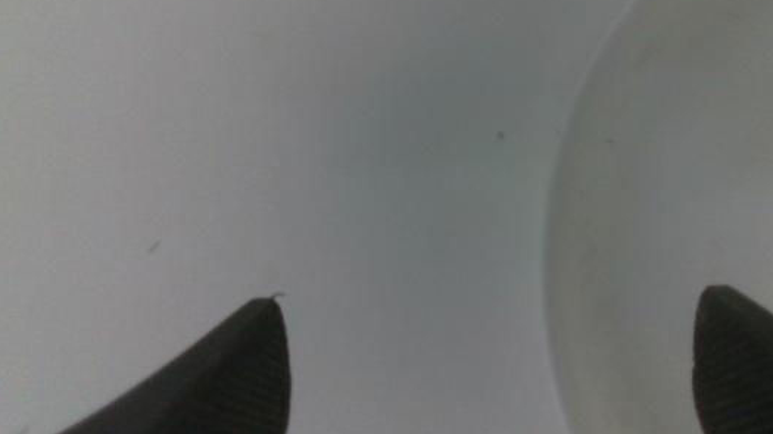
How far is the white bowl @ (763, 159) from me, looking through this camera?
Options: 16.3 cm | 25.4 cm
16.3 cm
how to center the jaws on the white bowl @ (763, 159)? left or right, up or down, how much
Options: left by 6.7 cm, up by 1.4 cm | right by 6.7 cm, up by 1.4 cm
right by 6.7 cm, up by 1.4 cm
